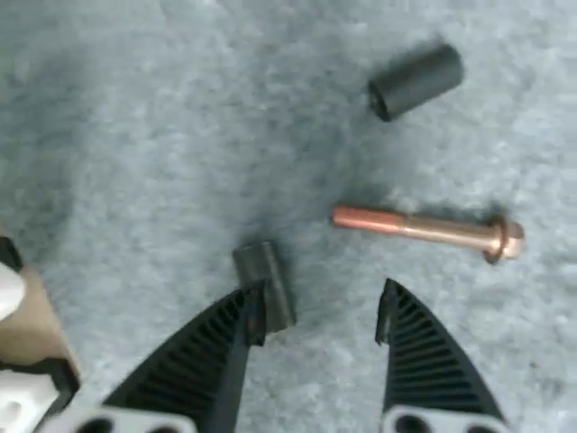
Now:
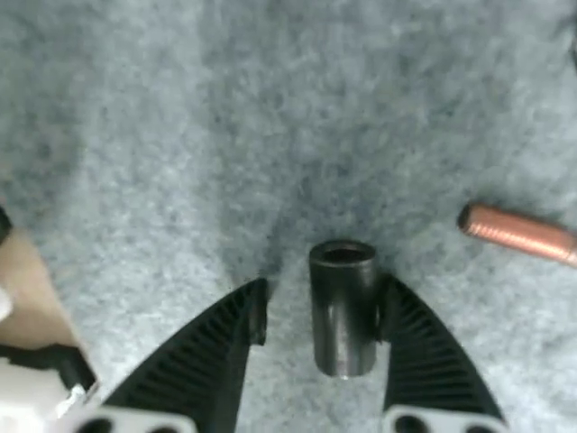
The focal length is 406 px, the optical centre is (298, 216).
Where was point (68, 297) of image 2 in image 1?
[61, 311]
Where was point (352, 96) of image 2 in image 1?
[246, 147]
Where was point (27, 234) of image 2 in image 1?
[33, 266]
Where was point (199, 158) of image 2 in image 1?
[152, 198]
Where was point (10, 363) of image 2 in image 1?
[12, 372]
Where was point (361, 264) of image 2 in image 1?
[262, 244]
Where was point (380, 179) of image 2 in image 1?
[272, 196]
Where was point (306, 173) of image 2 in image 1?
[224, 199]
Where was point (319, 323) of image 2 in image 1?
hidden
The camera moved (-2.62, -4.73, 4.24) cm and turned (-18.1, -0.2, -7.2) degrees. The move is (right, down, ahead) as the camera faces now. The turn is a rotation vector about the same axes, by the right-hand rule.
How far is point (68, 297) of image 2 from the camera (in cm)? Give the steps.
Same point in image 1: (61, 311)
Lens distortion: small
Corrected for the turn = (61, 311) rotated by (18.1, 0.2, 7.2) degrees = (64, 151)
Shift in y = 151 - 297 = -146 px
Pixels from centre = 151 - 216 = -65 px
Depth = (focal length * move down - pixels from centre * move ahead) / shift = (406 * (-4.73) - (-65) * 4.24) / (-146) = (-1920.38 - (-275.6)) / (-146) = -1644.78 / (-146) = 11.3 cm
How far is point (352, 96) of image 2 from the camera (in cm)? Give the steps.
Same point in image 1: (246, 147)
Lens distortion: small
Corrected for the turn = (246, 147) rotated by (18.1, 0.2, 7.2) degrees = (260, -4)
Shift in y = -4 - 96 = -100 px
Pixels from centre = -4 - 216 = -220 px
Depth = (focal length * move down - pixels from centre * move ahead) / shift = (406 * (-4.73) - (-220) * 4.24) / (-100) = (-1920.38 - (-932.8)) / (-100) = -987.58 / (-100) = 9.9 cm
